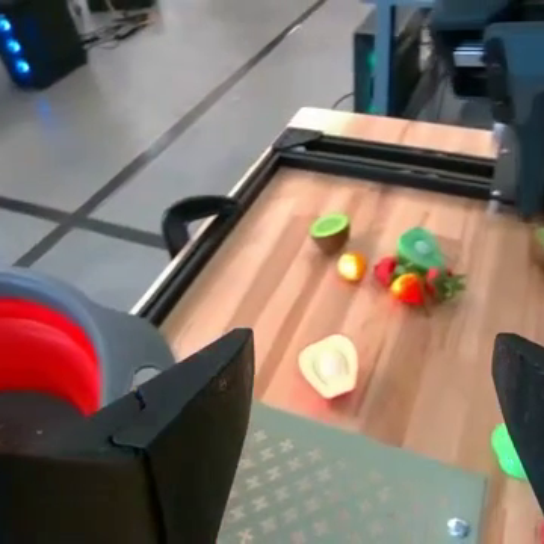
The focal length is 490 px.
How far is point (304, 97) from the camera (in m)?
2.906
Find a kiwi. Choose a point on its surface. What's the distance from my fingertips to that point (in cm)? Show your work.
Where the fingertips would meet: at (374, 361), depth ≈ 11.0 cm
Kiwi: at (331, 225), depth ≈ 57.4 cm
Ahead = object depth − fingertip depth = 57.4 − 11.0 = 46.4 cm
Right of the fingertips ≈ -0.7 cm
Down from the fingertips ≈ -7.7 cm
Straight-line distance = √(ahead² + right² + down²) = √(46.4² + (-0.7)² + (-7.7)²) = 47.0 cm
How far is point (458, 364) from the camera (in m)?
0.470
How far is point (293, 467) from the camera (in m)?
0.251
